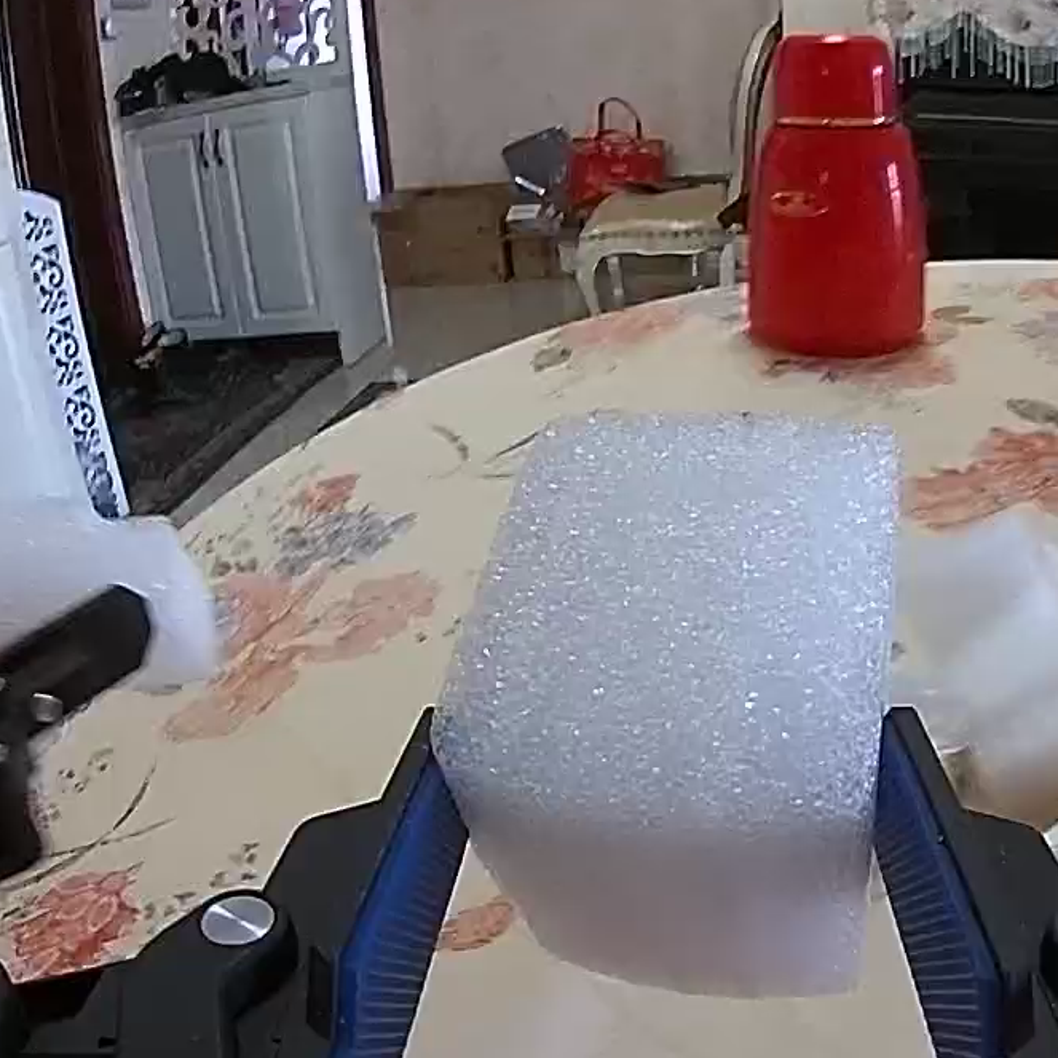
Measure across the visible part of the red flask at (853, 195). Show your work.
True size ≈ 12.6 cm
Endpoints: (750, 195), (921, 195)
Size in pixels = 921 − 750 = 171 px
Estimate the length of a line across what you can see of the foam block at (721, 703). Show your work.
True size ≈ 5.1 cm
Endpoints: (447, 677), (880, 719)
Size in pixels = √((880 − 447)² + (719 − 677)²) = 435 px
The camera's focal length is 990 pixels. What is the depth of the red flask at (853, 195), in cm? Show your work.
Distance = focal length × true size ÷ size in pixels = 990 × 12.6 ÷ 171 = 72.9 cm
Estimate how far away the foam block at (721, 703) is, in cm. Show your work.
Distance = focal length × true size ÷ size in pixels = 990 × 5.1 ÷ 435 = 11.6 cm
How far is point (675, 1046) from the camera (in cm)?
23.0
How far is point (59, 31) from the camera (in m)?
2.590
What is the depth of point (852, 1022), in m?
0.233
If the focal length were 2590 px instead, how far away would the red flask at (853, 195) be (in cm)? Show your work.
Distance = focal length × true size ÷ size in pixels = 2590 × 12.6 ÷ 171 = 190.8 cm
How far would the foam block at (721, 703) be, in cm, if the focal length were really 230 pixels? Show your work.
Distance = focal length × true size ÷ size in pixels = 230 × 5.1 ÷ 435 = 2.7 cm
